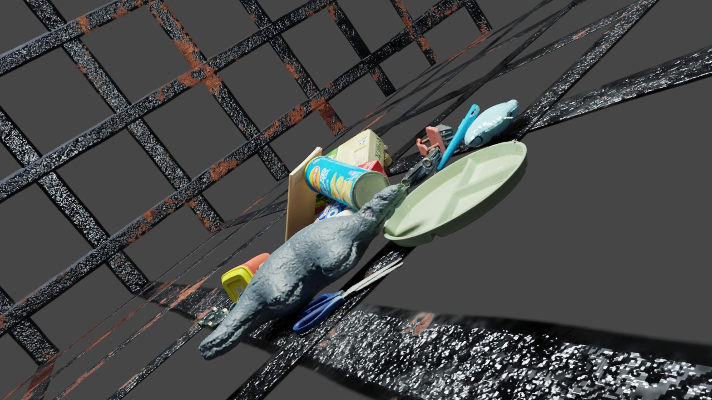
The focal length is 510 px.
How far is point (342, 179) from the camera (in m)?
0.844
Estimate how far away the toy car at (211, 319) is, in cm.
92.6
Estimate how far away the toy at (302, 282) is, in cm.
73.5
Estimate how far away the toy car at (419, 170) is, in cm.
93.9
